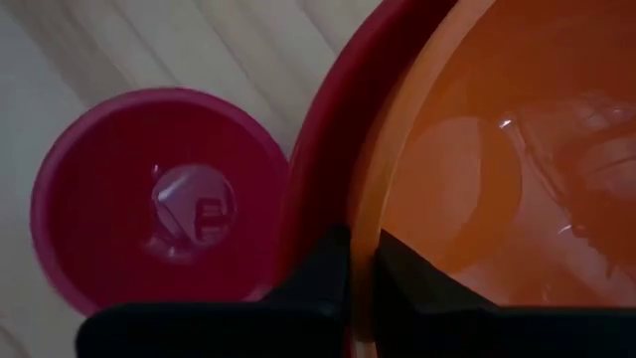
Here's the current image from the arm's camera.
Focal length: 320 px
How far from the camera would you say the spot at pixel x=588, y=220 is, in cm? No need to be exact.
14 cm
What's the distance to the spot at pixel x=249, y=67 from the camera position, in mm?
196 mm
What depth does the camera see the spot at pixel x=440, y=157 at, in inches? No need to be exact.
5 in
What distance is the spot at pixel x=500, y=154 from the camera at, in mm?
132 mm
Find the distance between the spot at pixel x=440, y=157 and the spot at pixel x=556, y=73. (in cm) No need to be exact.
6 cm
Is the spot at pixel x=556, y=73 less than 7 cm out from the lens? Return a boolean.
false
